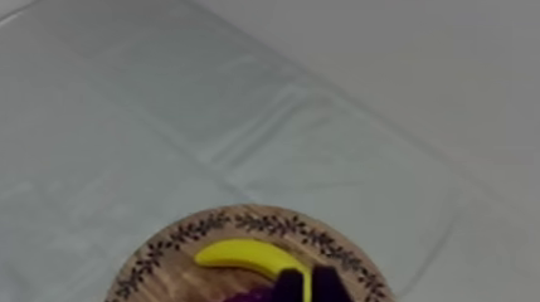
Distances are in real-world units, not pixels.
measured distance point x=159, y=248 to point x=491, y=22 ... 41.5 cm
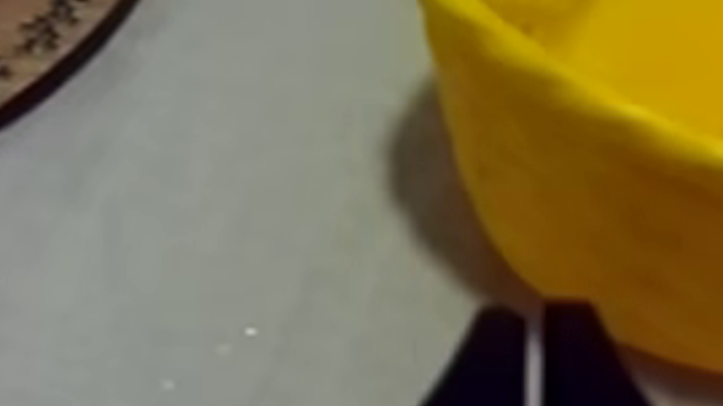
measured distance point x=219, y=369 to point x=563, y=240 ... 10.4 cm
